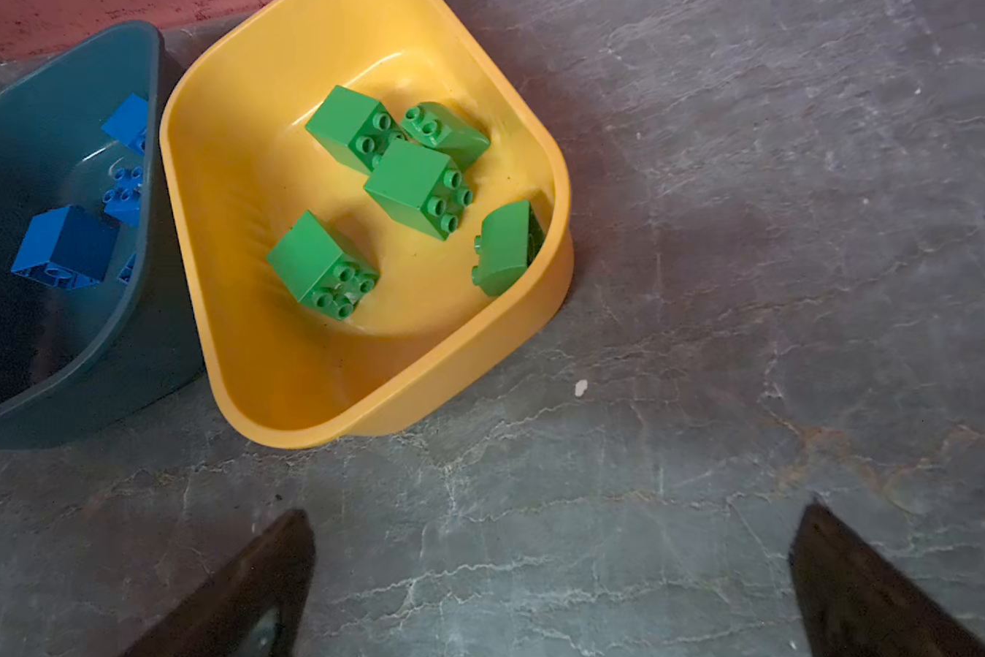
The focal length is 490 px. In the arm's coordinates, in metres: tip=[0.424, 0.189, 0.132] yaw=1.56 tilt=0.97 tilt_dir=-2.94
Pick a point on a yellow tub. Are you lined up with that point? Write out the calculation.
Yellow tub: pixel (313, 379)
Spot straight below the gripper: (629, 534)
Error right in the image ≈ -0.144 m
Error up in the image ≈ 0.063 m
Image right, in the arm's axes = (cos(yaw), sin(yaw)) = (cos(1.56), sin(1.56)) = (0.011, 1.000)
Image up, in the arm's axes = (-sin(yaw), cos(yaw)) = (-1.000, 0.011)
Move = error right * image right + error up * image up = -0.144 * (0.011, 1.000) + 0.063 * (-1.000, 0.011) = (-0.065, -0.143) m
Target = tip + move = (0.424, 0.189) + (-0.065, -0.143) = (0.359, 0.046) m
Distance to move = sqrt((-0.065)^2 + (-0.143)^2) = 0.157 m
Lined up (within 0.02 m)? 0.157 >= 0.02, so no
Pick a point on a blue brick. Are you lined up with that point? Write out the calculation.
Blue brick: pixel (65, 248)
Spot straight below the gripper: (629, 534)
Error right in the image ≈ -0.338 m
Error up in the image ≈ 0.153 m
Image right, in the arm's axes = (cos(yaw), sin(yaw)) = (cos(1.56), sin(1.56)) = (0.011, 1.000)
Image up, in the arm's axes = (-sin(yaw), cos(yaw)) = (-1.000, 0.011)
Move = error right * image right + error up * image up = -0.338 * (0.011, 1.000) + 0.153 * (-1.000, 0.011) = (-0.157, -0.336) m
Target = tip + move = (0.424, 0.189) + (-0.157, -0.336) = (0.267, -0.147) m
Distance to move = sqrt((-0.157)^2 + (-0.336)^2) = 0.371 m
Lined up (within 0.02 m)? 0.371 >= 0.02, so no
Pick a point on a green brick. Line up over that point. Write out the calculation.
Green brick: pixel (328, 276)
Spot straight below the gripper: (629, 534)
Error right in the image ≈ -0.133 m
Error up in the image ≈ 0.107 m
Image right, in the arm's axes = (cos(yaw), sin(yaw)) = (cos(1.56), sin(1.56)) = (0.011, 1.000)
Image up, in the arm's axes = (-sin(yaw), cos(yaw)) = (-1.000, 0.011)
Move = error right * image right + error up * image up = -0.133 * (0.011, 1.000) + 0.107 * (-1.000, 0.011) = (-0.108, -0.132) m
Target = tip + move = (0.424, 0.189) + (-0.108, -0.132) = (0.316, 0.057) m
Distance to move = sqrt((-0.108)^2 + (-0.132)^2) = 0.171 m
Lined up before the move (within 0.02 m)? 0.171 >= 0.02, so no
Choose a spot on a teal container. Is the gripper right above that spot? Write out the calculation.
Teal container: pixel (16, 365)
Spot straight below the gripper: (629, 534)
Error right in the image ≈ -0.364 m
Error up in the image ≈ 0.089 m
Image right, in the arm's axes = (cos(yaw), sin(yaw)) = (cos(1.56), sin(1.56)) = (0.011, 1.000)
Image up, in the arm's axes = (-sin(yaw), cos(yaw)) = (-1.000, 0.011)
Move = error right * image right + error up * image up = -0.364 * (0.011, 1.000) + 0.089 * (-1.000, 0.011) = (-0.093, -0.363) m
Target = tip + move = (0.424, 0.189) + (-0.093, -0.363) = (0.331, -0.174) m
Distance to move = sqrt((-0.093)^2 + (-0.363)^2) = 0.375 m
Lined up (within 0.02 m)? 0.375 >= 0.02, so no
